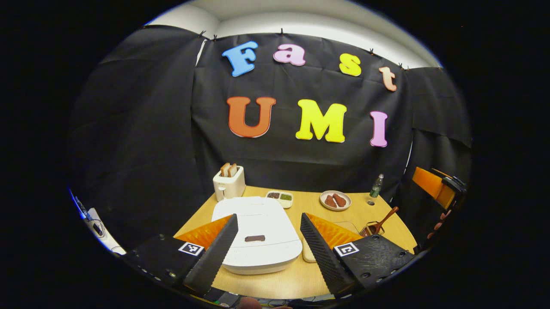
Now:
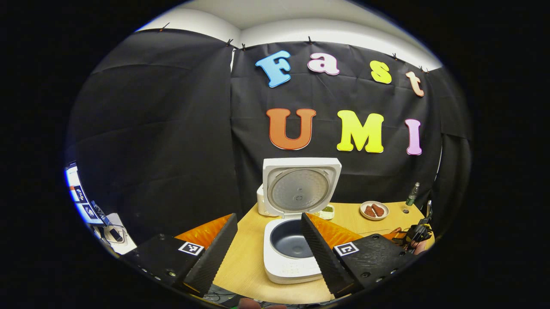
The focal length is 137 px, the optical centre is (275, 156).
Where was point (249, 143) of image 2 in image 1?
[208, 131]
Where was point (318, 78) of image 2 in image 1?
[282, 68]
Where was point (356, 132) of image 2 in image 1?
[316, 121]
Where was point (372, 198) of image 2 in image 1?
[332, 187]
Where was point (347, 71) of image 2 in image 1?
[314, 62]
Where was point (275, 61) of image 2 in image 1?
[241, 51]
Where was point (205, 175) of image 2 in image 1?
[166, 164]
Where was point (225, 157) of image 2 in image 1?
[185, 146]
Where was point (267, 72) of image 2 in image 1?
[232, 62]
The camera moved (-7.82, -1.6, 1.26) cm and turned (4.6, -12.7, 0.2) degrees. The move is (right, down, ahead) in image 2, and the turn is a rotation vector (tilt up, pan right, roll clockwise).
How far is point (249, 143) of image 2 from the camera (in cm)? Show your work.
In image 1: (208, 131)
Lens distortion: too large to triangulate
Depth ≈ 92.3 cm
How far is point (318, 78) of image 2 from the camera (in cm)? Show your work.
In image 1: (282, 68)
Lens distortion: too large to triangulate
Depth ≈ 74.2 cm
